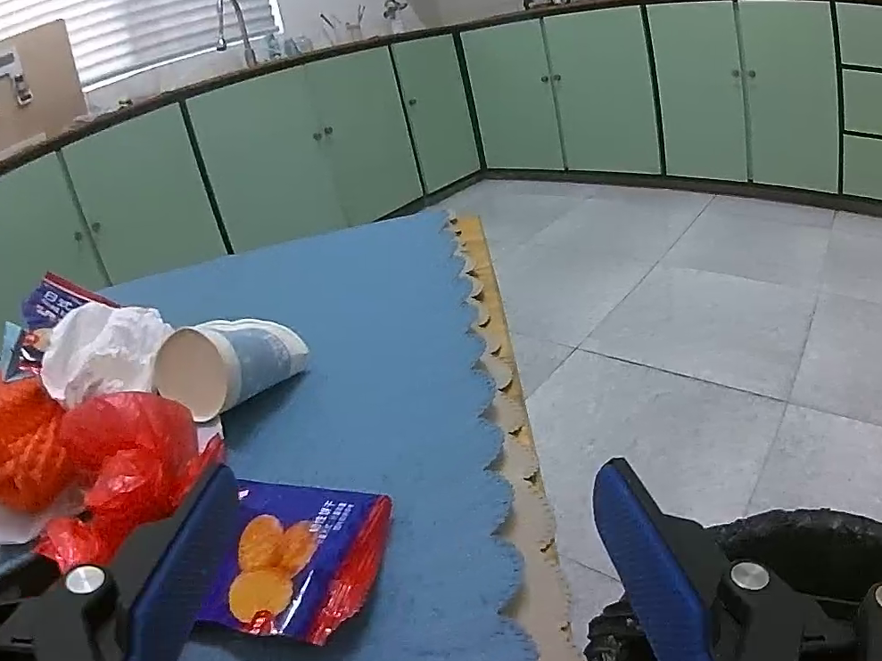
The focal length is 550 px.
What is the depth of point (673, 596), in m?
0.074
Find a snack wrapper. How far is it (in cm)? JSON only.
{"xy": [299, 570], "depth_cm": 17.3}
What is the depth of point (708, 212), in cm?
169.3
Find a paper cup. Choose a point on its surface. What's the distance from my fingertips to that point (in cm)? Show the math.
Where the fingertips would meet: at (421, 470), depth ~ 12.9 cm
Paper cup: at (215, 365), depth ~ 26.9 cm
Forward = object depth - fingertip depth = 26.9 - 12.9 = 14.0 cm
Right of the fingertips ~ -10.5 cm
Down from the fingertips ~ -1.3 cm
Straight-line distance = sqrt(forward**2 + right**2 + down**2) = sqrt(14.0**2 + (-10.5)**2 + (-1.3)**2) = 17.5 cm
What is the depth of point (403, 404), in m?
0.276
